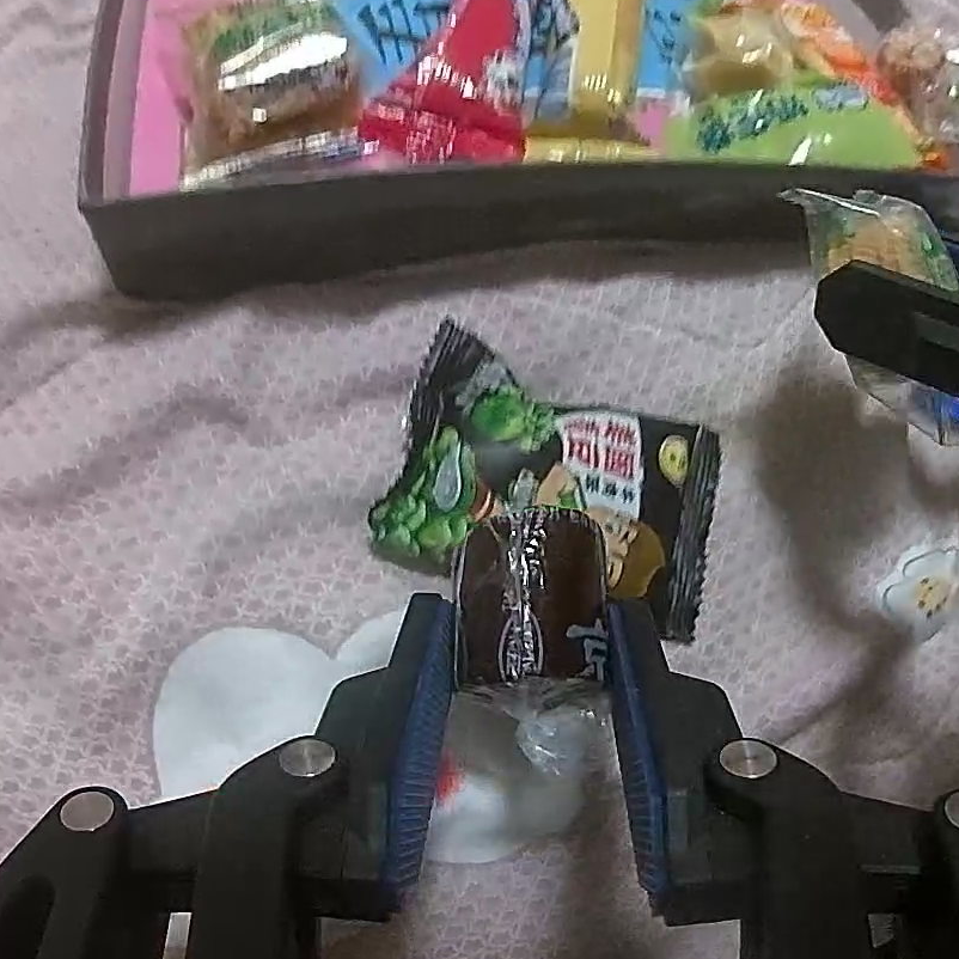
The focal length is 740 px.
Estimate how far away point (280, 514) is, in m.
0.143
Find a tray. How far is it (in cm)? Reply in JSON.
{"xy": [268, 226], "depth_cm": 14.8}
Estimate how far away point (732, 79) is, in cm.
21.0
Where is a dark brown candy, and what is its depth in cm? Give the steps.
Pixel: (527, 567)
Endpoints: (529, 508), (531, 678)
Size in the image = √((531 - 529)² + (678 - 508)²) = 170 px
Actual size ≈ 2.7 cm
Depth = focal length × actual size / size in the image = 740 × 2.7 / 170 = 11.8 cm
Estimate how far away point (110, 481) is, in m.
0.134
